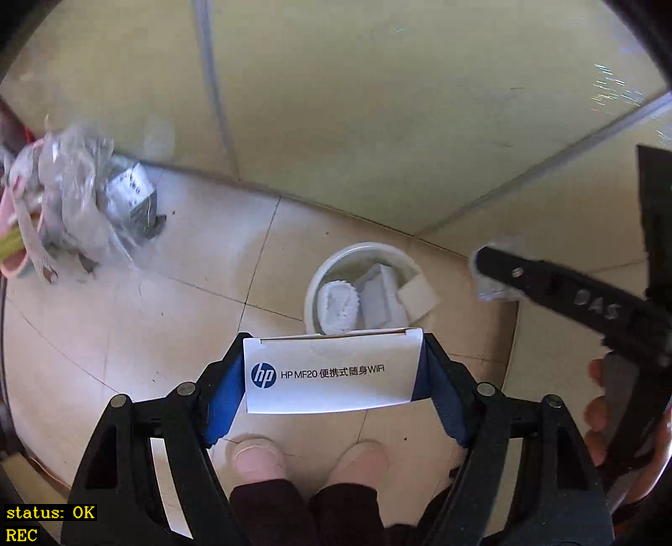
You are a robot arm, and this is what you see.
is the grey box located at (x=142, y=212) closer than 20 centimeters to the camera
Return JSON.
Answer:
{"estimate": false}
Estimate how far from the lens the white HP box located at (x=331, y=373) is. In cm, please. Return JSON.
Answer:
{"estimate_cm": 9.3}
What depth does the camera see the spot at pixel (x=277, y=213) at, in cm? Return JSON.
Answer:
{"estimate_cm": 45.8}
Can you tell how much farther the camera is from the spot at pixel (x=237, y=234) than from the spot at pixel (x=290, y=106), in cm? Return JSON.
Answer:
{"estimate_cm": 20.6}
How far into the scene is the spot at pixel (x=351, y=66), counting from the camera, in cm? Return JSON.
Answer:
{"estimate_cm": 16.4}
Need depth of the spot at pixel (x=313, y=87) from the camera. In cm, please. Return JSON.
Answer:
{"estimate_cm": 19.7}
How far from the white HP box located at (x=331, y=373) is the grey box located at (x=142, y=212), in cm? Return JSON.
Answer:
{"estimate_cm": 49.3}
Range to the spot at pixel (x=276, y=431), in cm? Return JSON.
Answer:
{"estimate_cm": 42.1}
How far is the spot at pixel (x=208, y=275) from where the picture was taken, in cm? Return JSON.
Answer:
{"estimate_cm": 41.8}
